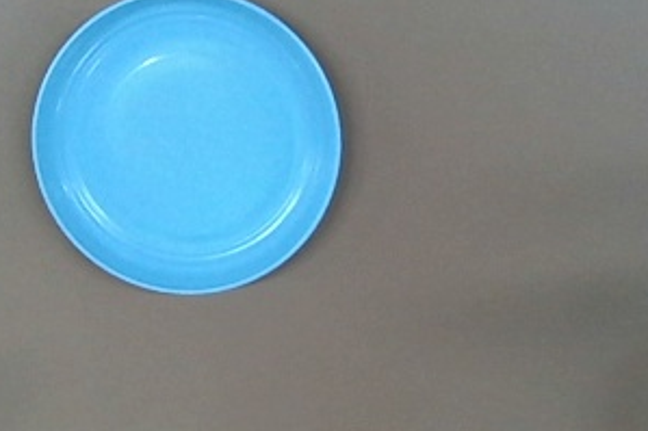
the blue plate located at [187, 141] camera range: 0.558 m
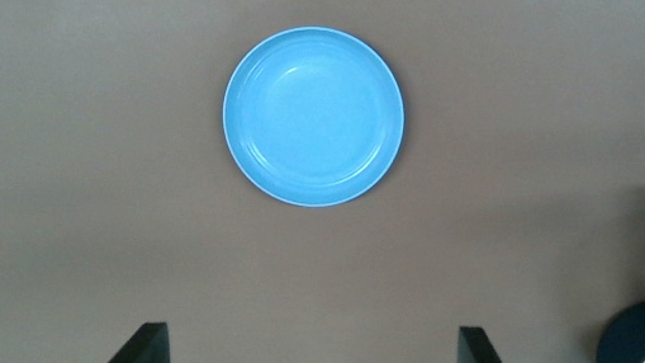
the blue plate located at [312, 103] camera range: 0.553 m
